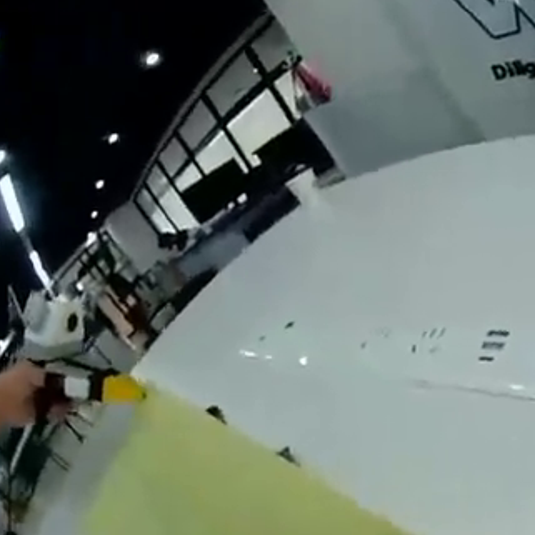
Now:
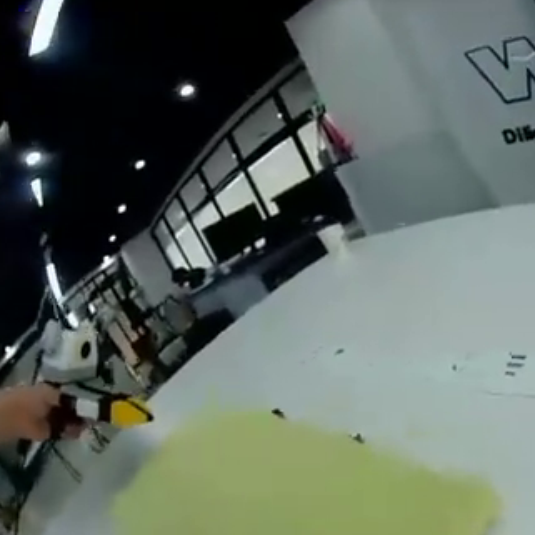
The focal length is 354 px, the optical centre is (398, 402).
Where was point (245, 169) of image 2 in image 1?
[224, 126]
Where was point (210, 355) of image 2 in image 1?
[180, 331]
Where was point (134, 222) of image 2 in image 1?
[114, 195]
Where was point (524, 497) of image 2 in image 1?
out of view
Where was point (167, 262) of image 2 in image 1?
[153, 228]
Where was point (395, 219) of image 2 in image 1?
[375, 161]
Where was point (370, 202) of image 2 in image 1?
[348, 145]
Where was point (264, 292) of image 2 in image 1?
[242, 250]
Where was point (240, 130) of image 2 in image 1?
[215, 89]
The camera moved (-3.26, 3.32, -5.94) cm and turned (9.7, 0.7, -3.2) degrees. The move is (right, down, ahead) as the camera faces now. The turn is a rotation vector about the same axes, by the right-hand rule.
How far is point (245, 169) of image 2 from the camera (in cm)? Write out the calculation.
In image 1: (224, 126)
Lens distortion: too large to triangulate
Depth ~ 336.6 cm
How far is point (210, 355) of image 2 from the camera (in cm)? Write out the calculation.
In image 1: (180, 331)
Lens distortion: too large to triangulate
Depth ~ 62.3 cm
